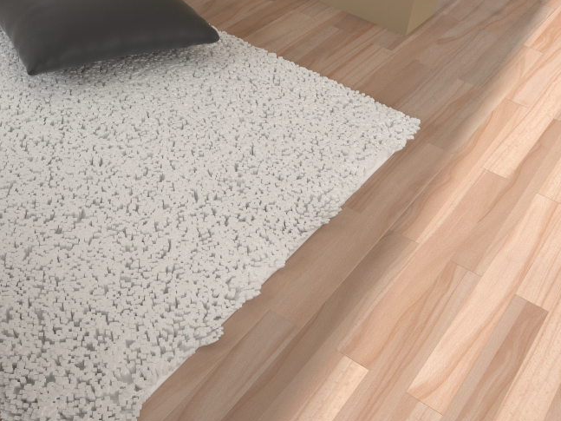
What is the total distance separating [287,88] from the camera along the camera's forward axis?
7.70 ft

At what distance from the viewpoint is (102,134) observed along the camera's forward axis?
6.77 ft

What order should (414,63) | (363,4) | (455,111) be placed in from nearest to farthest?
1. (455,111)
2. (414,63)
3. (363,4)

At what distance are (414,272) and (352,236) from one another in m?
0.18

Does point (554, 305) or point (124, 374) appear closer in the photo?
point (124, 374)

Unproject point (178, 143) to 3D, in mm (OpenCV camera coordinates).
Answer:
(-279, -183, 2075)

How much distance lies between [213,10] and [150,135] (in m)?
0.85

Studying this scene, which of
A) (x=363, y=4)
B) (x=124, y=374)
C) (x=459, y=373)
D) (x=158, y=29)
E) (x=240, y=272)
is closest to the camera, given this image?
(x=124, y=374)

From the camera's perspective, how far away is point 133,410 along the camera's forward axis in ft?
4.88

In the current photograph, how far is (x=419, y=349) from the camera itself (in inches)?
66.5

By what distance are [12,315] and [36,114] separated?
71cm

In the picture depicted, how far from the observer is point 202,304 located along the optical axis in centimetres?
167

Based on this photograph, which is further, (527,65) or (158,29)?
(527,65)

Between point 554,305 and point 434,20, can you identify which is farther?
point 434,20

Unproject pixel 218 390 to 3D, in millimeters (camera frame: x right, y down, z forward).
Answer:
(-124, 353, 1559)

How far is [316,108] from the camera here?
2.28 metres

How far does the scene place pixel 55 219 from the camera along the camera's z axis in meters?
1.82

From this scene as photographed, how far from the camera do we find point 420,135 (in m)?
2.29

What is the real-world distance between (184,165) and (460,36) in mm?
1336

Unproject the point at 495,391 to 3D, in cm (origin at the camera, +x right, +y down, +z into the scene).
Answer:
(45, 37, 163)

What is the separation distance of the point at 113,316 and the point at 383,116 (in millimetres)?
1061

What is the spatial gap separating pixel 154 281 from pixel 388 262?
22.4 inches

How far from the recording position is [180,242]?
180 centimetres
